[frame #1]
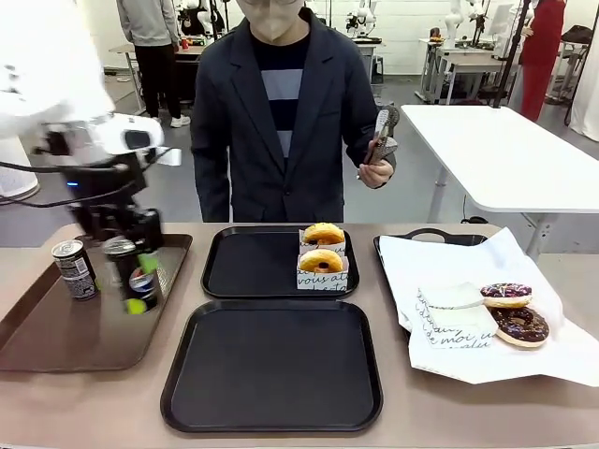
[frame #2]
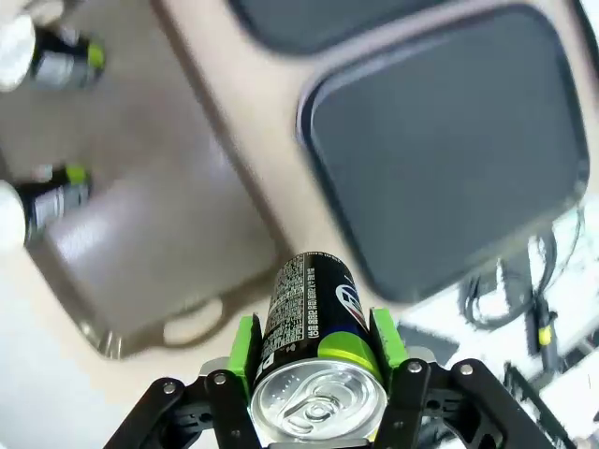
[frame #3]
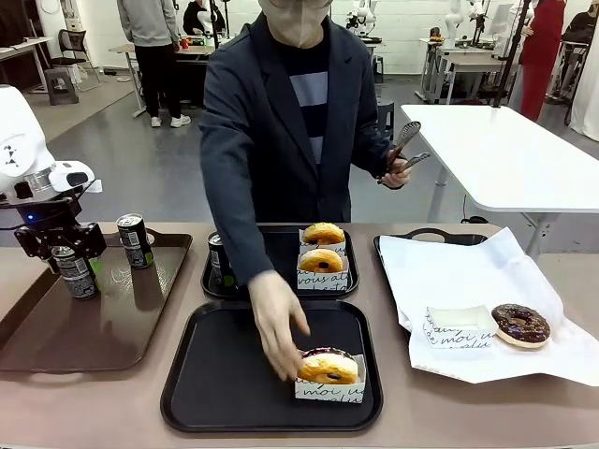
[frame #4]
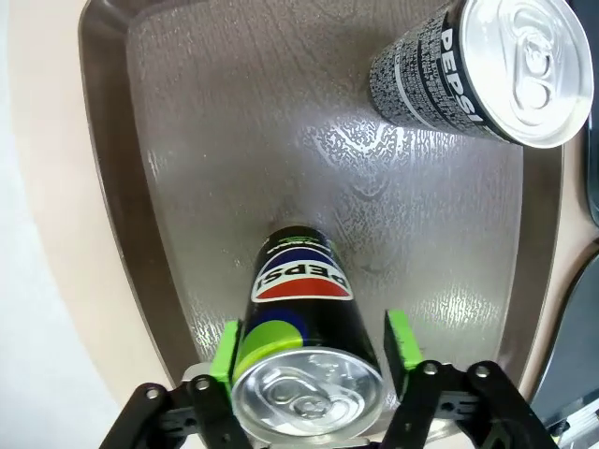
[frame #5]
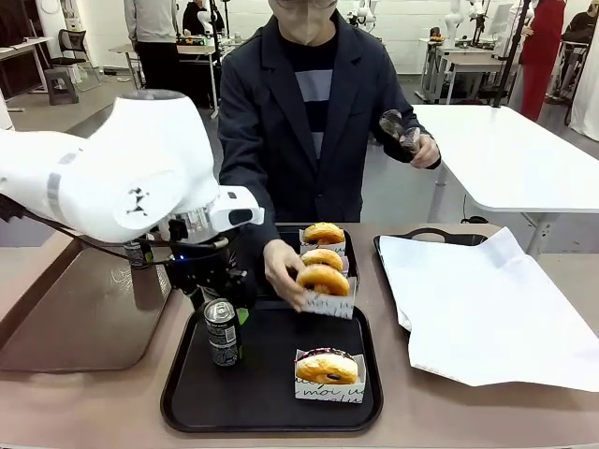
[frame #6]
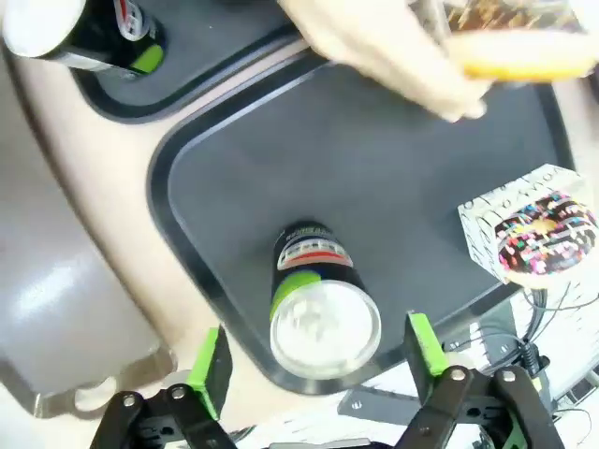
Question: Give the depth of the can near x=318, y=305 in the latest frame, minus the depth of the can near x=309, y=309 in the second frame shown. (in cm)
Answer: 2.2

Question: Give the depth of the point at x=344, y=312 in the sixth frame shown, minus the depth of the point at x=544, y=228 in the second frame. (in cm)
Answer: -22.1

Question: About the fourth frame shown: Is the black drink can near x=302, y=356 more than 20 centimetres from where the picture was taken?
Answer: no

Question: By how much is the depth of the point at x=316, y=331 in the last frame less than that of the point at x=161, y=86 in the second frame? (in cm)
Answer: 12.6

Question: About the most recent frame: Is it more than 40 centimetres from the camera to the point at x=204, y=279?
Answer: no

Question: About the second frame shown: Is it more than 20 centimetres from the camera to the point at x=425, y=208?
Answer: yes

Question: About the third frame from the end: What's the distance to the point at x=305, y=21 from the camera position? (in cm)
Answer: 15.9

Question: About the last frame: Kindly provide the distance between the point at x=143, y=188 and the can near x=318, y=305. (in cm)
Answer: 17.5

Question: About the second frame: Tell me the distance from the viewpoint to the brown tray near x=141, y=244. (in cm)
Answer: 33.4

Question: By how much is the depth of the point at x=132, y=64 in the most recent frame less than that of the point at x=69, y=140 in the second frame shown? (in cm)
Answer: 10.8

